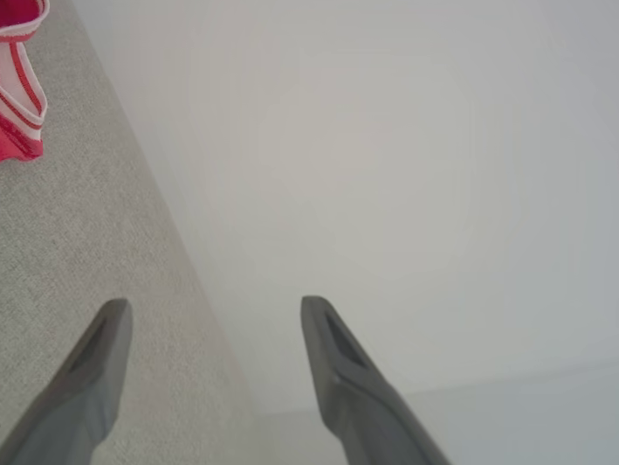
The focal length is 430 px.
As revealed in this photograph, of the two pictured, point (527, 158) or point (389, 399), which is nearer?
point (389, 399)

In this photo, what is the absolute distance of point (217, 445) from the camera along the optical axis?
357mm

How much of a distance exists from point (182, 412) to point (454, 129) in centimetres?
47.2

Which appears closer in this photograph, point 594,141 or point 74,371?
point 74,371

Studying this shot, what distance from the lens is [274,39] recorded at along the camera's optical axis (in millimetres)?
542

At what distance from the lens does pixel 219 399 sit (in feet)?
1.293

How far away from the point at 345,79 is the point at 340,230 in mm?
216

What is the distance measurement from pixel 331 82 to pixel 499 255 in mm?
342

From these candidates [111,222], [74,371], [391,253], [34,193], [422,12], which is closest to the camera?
[74,371]

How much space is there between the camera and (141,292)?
0.293 m

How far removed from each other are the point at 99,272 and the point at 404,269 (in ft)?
1.763

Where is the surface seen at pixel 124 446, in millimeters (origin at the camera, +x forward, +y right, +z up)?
(226, -102, -120)

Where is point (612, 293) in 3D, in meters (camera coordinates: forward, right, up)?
(0.705, 0.427, -0.087)

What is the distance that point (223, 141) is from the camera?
0.596 m

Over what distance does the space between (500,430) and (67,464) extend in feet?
3.007

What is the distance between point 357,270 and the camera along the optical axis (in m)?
0.712

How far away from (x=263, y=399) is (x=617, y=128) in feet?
2.247

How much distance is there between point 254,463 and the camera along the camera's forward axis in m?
0.443

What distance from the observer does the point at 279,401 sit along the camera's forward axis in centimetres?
84.5

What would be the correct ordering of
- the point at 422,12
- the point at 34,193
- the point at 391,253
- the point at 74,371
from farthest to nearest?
the point at 391,253 > the point at 422,12 > the point at 34,193 > the point at 74,371

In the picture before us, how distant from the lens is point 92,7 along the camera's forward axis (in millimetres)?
495

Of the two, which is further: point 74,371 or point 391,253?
point 391,253

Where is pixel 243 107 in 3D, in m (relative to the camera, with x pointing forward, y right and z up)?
(0.576, -0.089, 0.167)
